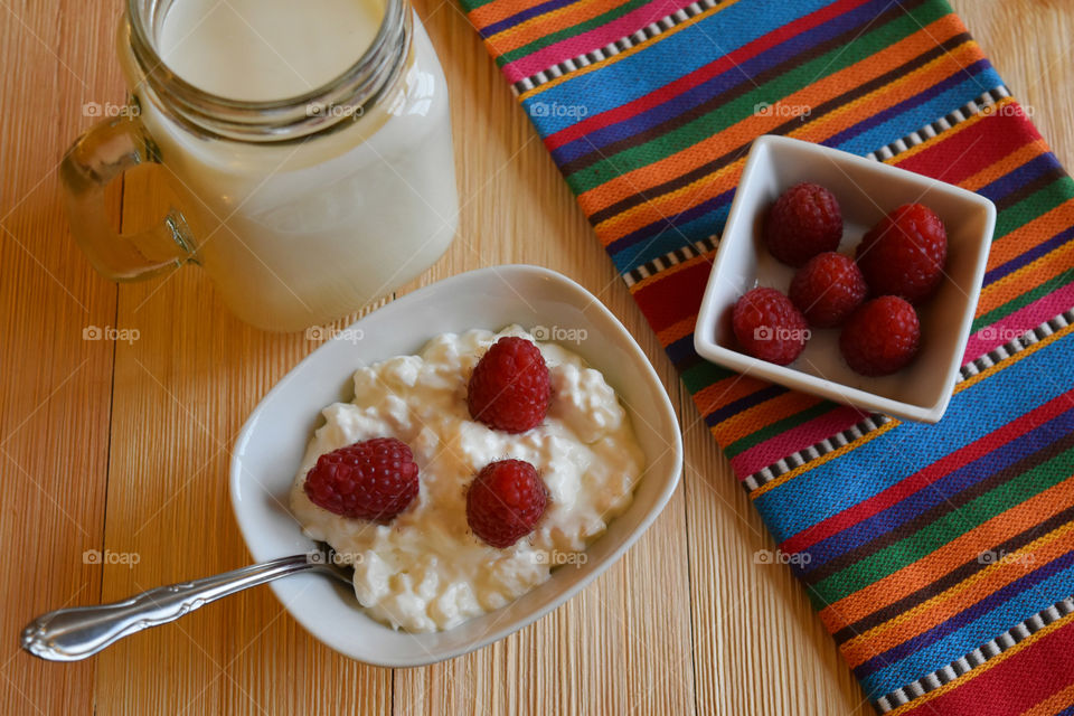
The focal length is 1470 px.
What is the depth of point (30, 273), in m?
0.501
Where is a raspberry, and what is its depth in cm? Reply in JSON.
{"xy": [365, 480], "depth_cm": 41.2}
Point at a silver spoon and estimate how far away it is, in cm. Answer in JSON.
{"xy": [160, 605], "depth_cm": 40.2}
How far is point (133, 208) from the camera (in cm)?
50.9
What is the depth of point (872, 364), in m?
0.472
